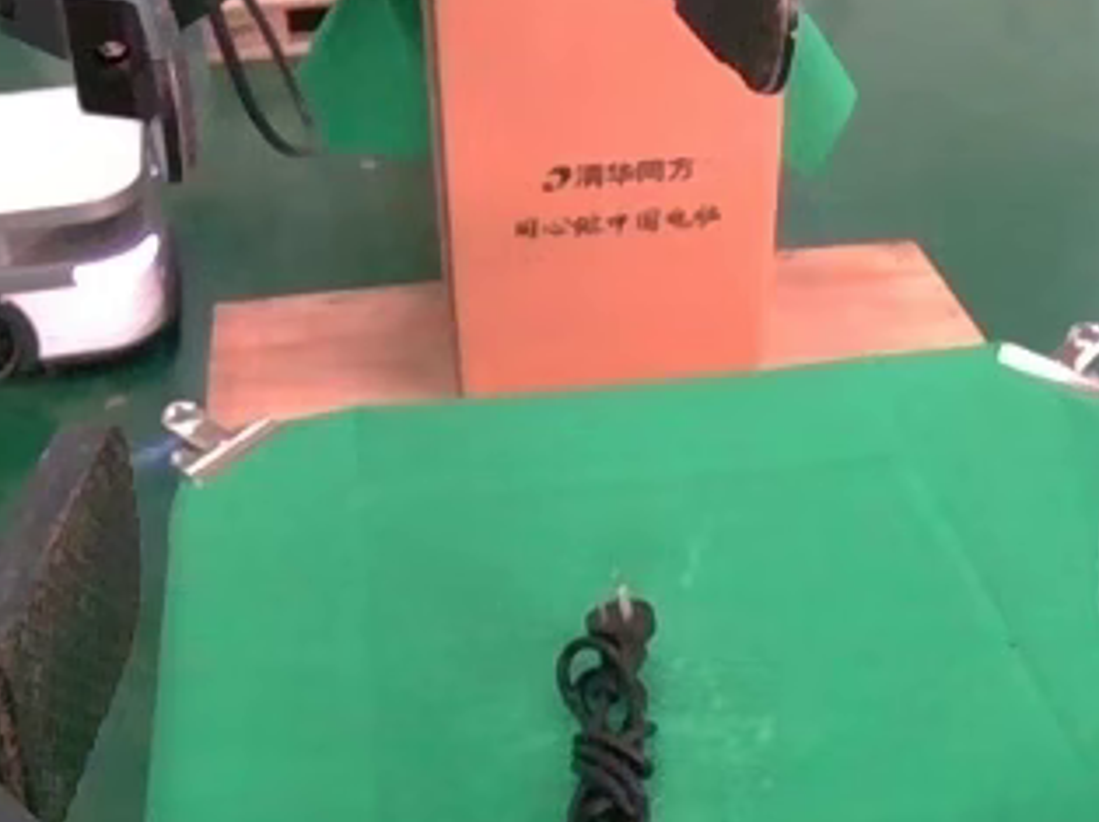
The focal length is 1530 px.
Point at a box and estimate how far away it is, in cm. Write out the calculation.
Location: (603, 134)
Edges: (440, 173), (779, 155)
Size in the image = sqrt((779 - 440)^2 + (173 - 155)^2) = 339 px
Physical size ≈ 19.9 cm
Distance from the camera = focal length * physical size / size in the image = 1530 * 19.9 / 339 = 89.8 cm
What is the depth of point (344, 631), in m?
0.788
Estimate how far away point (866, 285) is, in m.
1.085
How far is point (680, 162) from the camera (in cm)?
89.1
